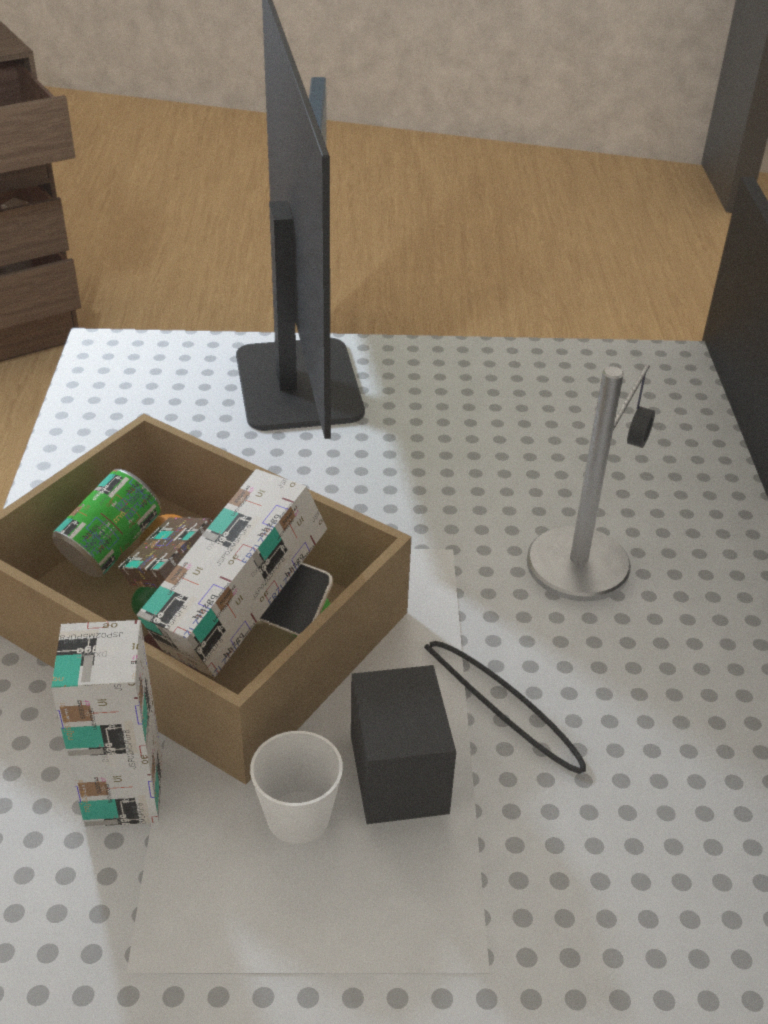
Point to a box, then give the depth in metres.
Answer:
[108, 722], 1.035 metres

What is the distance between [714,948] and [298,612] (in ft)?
1.715

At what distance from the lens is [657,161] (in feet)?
13.245

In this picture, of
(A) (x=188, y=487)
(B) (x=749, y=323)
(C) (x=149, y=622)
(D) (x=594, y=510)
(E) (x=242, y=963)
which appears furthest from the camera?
(B) (x=749, y=323)

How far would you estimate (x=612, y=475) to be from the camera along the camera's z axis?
5.184 ft

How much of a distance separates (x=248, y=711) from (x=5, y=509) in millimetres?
402

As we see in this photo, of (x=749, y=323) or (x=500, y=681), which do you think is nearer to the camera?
(x=500, y=681)

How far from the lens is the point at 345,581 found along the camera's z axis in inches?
54.54

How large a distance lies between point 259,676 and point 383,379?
2.372ft

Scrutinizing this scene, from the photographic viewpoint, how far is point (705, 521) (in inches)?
59.50

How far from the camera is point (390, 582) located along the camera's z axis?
129.0 cm

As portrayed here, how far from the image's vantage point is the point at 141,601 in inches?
51.78

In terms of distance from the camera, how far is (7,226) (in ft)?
8.799

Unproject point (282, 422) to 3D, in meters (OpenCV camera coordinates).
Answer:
(-0.143, -0.126, 1.637)

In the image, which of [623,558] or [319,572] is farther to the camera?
[623,558]

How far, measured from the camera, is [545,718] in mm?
1243

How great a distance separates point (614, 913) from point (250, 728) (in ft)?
1.261

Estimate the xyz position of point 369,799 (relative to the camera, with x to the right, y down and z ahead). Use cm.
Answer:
(-1.4, 27.6, 111.6)
